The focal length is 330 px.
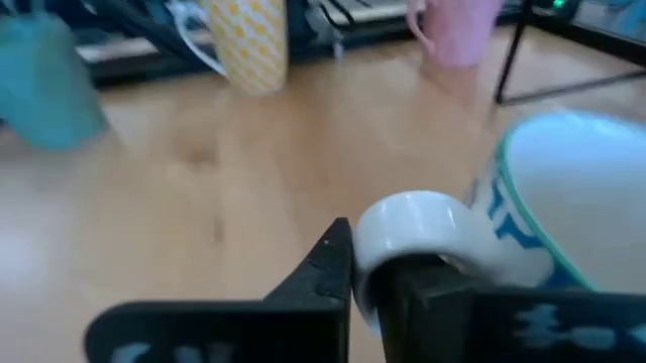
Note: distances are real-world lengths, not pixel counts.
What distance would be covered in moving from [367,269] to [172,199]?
0.215m

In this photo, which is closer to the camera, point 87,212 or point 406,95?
point 87,212

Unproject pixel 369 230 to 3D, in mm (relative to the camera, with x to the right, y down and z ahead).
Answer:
(13, 13, 90)

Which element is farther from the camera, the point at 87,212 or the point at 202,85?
the point at 202,85

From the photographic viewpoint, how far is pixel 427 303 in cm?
5.1

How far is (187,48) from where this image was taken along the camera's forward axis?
1.361ft

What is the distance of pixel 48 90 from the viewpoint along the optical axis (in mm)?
284

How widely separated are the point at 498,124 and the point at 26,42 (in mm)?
405

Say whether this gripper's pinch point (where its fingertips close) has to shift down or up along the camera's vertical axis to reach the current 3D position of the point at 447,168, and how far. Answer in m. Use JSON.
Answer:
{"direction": "up", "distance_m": 0.028}

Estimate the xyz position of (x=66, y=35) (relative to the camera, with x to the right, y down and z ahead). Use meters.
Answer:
(-0.225, -0.128, 0.286)

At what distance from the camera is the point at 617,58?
38.8 cm

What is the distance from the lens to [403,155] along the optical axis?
0.276 meters

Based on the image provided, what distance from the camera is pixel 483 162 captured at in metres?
0.263

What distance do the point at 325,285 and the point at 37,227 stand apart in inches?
10.90

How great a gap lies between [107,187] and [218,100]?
0.155 meters

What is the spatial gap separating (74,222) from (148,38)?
274mm

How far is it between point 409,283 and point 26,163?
0.384m

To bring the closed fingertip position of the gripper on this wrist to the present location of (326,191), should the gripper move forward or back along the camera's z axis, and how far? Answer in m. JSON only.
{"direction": "forward", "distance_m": 0.141}

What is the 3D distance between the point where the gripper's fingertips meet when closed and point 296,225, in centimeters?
12.1

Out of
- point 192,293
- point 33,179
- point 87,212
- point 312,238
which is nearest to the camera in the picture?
point 192,293

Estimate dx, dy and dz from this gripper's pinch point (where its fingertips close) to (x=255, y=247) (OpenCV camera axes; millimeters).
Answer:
(-54, 24, 105)

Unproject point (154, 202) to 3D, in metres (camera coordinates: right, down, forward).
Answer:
(-0.130, 0.016, 0.254)

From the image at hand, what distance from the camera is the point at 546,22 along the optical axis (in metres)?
0.474

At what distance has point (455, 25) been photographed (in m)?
0.373

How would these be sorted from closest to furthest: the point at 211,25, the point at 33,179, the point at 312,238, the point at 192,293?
the point at 192,293 → the point at 312,238 → the point at 33,179 → the point at 211,25

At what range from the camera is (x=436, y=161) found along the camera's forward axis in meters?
0.267

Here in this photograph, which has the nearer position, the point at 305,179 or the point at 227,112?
the point at 305,179
